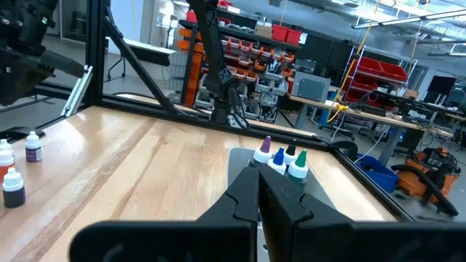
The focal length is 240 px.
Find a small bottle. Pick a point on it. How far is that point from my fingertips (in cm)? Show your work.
Where the fingertips would meet: at (256, 172), depth ≈ 10.9 cm
Small bottle: at (13, 183), depth ≈ 27.3 cm
Forward = object depth − fingertip depth = 27.3 − 10.9 = 16.4 cm
Right of the fingertips ≈ -27.0 cm
Down from the fingertips ≈ 4.1 cm
Total distance = √(forward² + right² + down²) = √(16.4² + (-27.0)² + 4.1²) = 31.9 cm
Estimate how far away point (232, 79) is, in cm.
65.5
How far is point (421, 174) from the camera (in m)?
2.291
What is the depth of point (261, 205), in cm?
9.1
